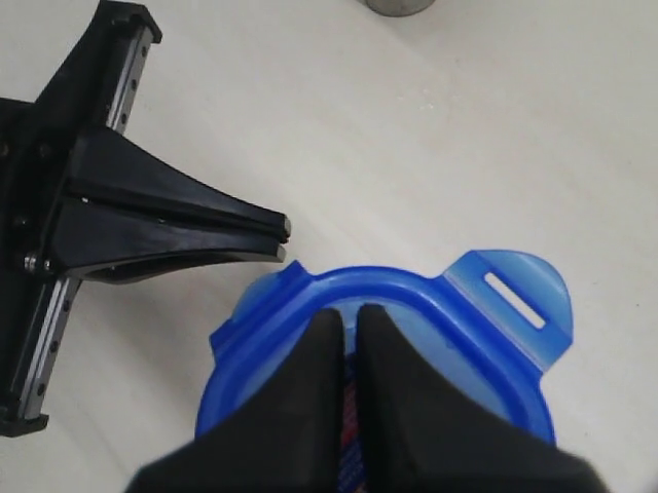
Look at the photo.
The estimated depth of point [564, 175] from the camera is 33cm.
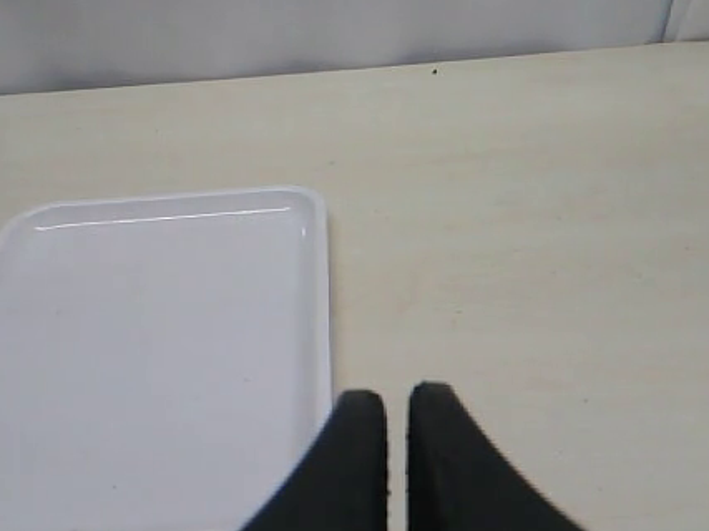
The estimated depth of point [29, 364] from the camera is 42cm.
